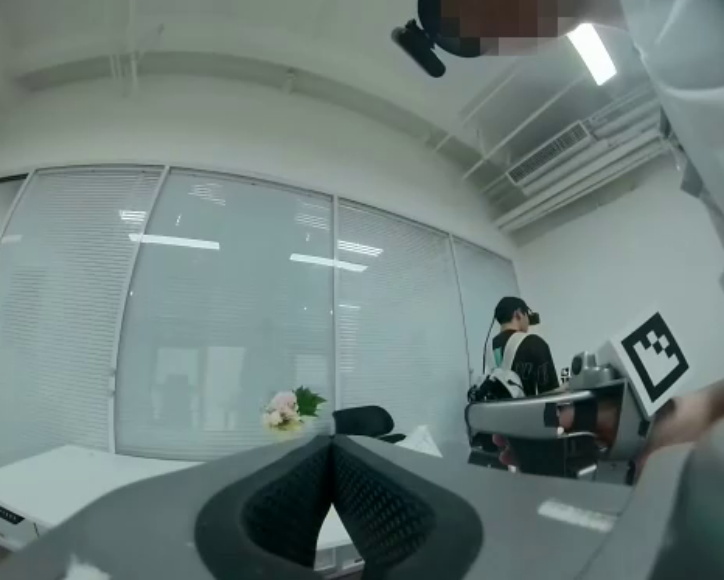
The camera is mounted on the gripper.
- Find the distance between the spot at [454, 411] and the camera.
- about 144.1 centimeters
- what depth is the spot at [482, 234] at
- about 235.2 centimeters
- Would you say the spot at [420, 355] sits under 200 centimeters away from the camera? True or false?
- true
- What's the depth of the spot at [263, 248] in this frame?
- about 119.3 centimeters
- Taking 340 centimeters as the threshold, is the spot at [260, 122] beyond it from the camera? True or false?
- false
